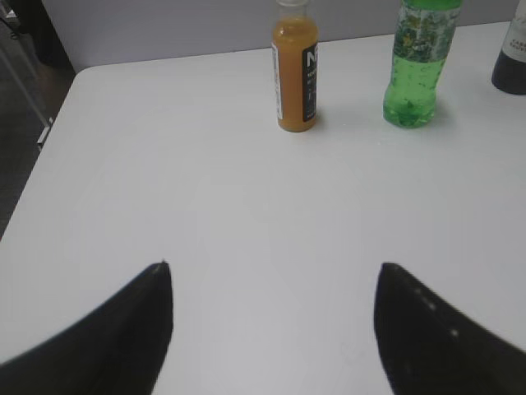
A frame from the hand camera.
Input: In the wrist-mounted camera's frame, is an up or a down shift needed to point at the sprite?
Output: up
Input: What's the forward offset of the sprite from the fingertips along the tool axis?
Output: 32.7 cm
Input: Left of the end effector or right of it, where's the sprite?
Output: right
